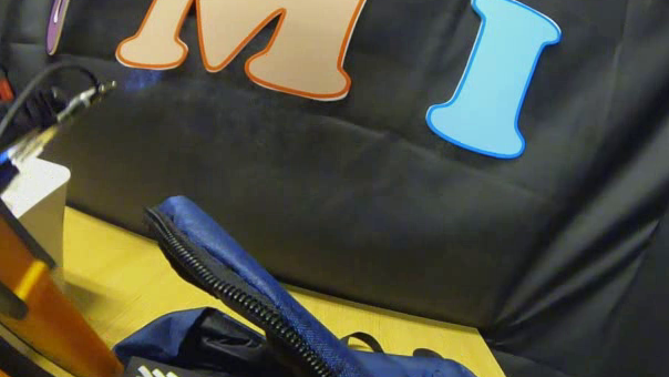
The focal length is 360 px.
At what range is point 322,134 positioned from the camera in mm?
539

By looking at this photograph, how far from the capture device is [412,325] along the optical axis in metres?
0.57

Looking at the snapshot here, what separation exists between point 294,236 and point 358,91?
0.28 meters

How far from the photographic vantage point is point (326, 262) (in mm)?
592

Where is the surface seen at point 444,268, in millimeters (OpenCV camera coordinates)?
(190, 157, 582)

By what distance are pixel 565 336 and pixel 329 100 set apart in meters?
0.72

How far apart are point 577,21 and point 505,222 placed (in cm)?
46.1

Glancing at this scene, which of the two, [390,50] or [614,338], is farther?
[614,338]

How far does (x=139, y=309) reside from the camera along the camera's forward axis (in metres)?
0.40

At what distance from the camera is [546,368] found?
594 mm

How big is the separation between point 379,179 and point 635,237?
576mm

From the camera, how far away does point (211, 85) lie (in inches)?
20.41

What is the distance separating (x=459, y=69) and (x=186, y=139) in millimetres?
446

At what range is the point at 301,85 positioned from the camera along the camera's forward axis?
1.702ft

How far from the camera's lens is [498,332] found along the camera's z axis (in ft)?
1.98

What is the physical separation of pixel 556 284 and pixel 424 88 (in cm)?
49.1

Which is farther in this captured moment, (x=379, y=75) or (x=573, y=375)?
(x=573, y=375)

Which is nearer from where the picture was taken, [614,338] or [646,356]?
[646,356]

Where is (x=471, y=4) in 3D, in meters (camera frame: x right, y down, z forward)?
(0.202, -0.349, 0.480)

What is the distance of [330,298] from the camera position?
0.60m

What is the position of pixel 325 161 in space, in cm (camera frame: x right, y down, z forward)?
(-1.5, -4.8, 54.8)
